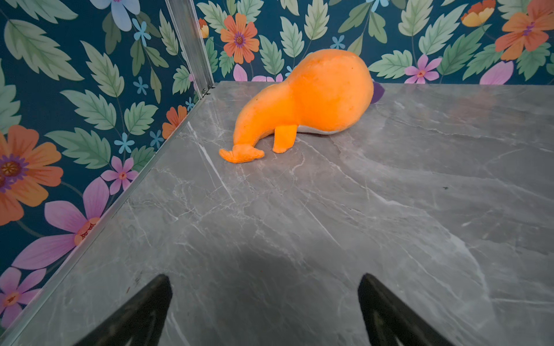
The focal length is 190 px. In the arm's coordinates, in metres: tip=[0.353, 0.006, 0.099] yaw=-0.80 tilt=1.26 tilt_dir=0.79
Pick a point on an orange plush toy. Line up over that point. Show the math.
Orange plush toy: at (322, 99)
Where the gripper would land: (276, 323)
Gap right in the picture ≈ 0.069 m
Gap up in the picture ≈ 0.200 m
Picture right, in the arm's axes = (cos(yaw), sin(yaw)) = (cos(-0.80), sin(-0.80)) = (0.697, -0.717)
Picture up, in the arm's axes = (-sin(yaw), cos(yaw)) = (0.717, 0.697)
Move = gap right × picture right + gap up × picture up = 0.069 × (0.697, -0.717) + 0.200 × (0.717, 0.697) = (0.191, 0.090) m
New position = tip + move = (0.353, 0.006) + (0.191, 0.090) = (0.544, 0.096) m
Length of the move = √(0.191² + 0.090²) = 0.211 m
Lined up before the move (within 0.02 m)? 0.211 ≥ 0.02, so no
